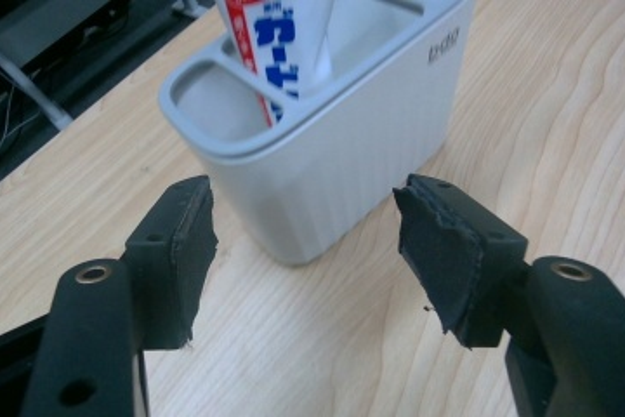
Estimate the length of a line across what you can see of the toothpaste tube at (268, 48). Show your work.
Physical size ~ 4.1 cm
Edges: (236, 48), (327, 48)
Size in pixels = 327 - 236 = 91 px
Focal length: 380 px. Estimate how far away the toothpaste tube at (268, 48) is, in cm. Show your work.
Depth = focal length * physical size / size in pixels = 380 * 4.1 / 91 = 17.1 cm
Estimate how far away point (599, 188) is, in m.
0.212
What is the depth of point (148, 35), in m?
1.751
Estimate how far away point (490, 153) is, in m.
0.243
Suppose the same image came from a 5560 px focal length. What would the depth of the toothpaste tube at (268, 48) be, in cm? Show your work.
Depth = focal length * physical size / size in pixels = 5560 * 4.1 / 91 = 250.5 cm
